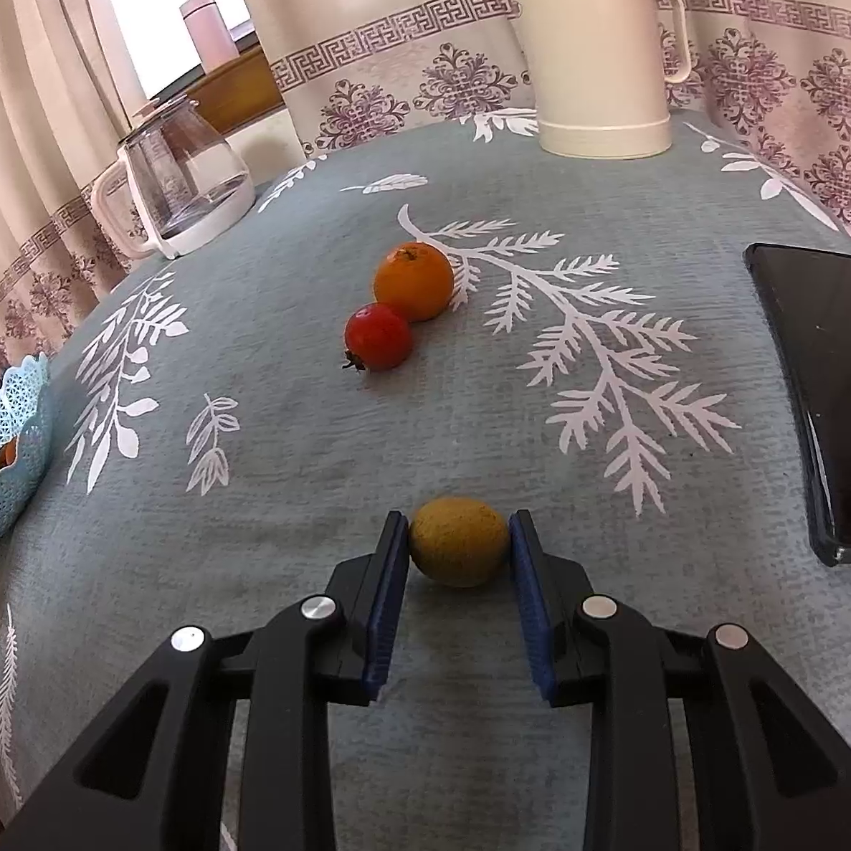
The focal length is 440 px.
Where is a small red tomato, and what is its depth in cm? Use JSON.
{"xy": [378, 337], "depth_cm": 18.2}
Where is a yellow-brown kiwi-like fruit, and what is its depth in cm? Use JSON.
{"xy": [458, 540], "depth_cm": 11.0}
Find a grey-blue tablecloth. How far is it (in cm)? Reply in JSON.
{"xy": [318, 455], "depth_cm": 17.1}
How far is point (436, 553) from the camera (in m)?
0.11
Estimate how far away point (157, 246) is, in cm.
43.8
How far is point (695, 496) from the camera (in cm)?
12.0
